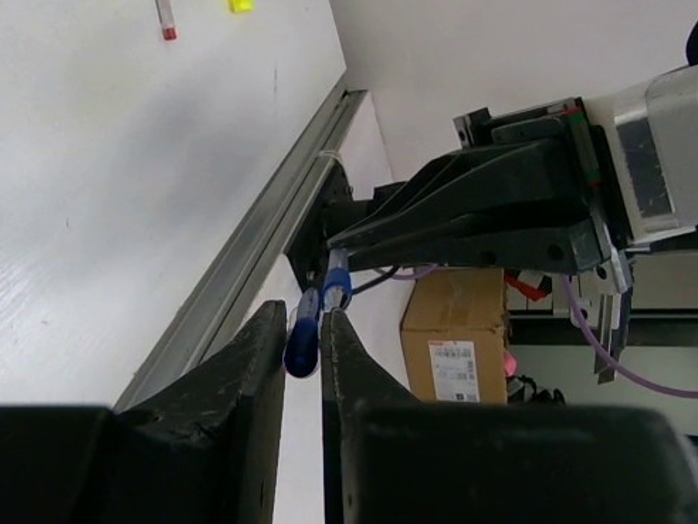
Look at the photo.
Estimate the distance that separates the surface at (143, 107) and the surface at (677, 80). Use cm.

33.3 centimeters

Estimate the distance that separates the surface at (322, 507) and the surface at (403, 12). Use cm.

65.0 centimeters

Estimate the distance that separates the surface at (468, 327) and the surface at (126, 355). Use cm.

65.7 centimeters

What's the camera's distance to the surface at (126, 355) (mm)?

362 millimeters

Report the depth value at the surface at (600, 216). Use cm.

21.9 centimeters

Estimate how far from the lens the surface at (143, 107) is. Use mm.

387 millimeters

